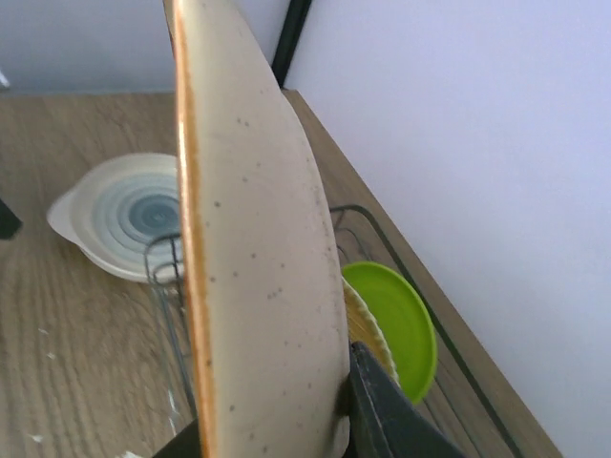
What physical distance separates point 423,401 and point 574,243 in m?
0.246

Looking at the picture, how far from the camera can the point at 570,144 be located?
15.05 inches

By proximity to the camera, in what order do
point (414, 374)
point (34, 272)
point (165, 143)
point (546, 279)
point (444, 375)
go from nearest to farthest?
point (414, 374) → point (34, 272) → point (546, 279) → point (444, 375) → point (165, 143)

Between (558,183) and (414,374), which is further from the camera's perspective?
(558,183)

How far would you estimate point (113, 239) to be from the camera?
1.384ft

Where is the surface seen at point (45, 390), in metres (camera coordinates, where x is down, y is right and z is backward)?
(0.144, -0.230, -0.328)

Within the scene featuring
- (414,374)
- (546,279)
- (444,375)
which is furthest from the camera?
(444,375)

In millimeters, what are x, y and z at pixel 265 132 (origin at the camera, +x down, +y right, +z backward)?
(-18, -7, -69)

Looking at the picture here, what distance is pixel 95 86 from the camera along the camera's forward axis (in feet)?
2.053

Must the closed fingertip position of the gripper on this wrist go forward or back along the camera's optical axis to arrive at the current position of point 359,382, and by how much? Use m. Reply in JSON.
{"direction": "back", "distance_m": 0.024}

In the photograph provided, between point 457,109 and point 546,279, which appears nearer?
point 546,279

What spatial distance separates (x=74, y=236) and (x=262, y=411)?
0.411 meters

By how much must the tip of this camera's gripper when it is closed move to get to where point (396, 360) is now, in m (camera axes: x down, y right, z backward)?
(0.088, 0.085, -0.251)

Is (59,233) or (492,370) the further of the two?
(492,370)

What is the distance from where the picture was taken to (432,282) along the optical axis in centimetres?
56.2

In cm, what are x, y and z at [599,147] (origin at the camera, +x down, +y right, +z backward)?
(-8.0, 29.1, -36.3)

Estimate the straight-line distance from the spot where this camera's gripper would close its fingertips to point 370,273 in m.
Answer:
0.287

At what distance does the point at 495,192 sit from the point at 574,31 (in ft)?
0.591

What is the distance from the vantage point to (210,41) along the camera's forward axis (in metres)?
0.062

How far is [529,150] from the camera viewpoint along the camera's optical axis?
0.417 m

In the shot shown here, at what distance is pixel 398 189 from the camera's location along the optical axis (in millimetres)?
593

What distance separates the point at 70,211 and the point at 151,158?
12.3 centimetres

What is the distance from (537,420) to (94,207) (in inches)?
24.41

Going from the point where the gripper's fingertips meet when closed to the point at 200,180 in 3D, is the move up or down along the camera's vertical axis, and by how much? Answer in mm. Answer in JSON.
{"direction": "up", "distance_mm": 41}

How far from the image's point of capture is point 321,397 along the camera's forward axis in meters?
0.068

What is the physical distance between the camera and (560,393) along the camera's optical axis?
44.9 cm

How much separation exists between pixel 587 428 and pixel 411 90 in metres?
0.477
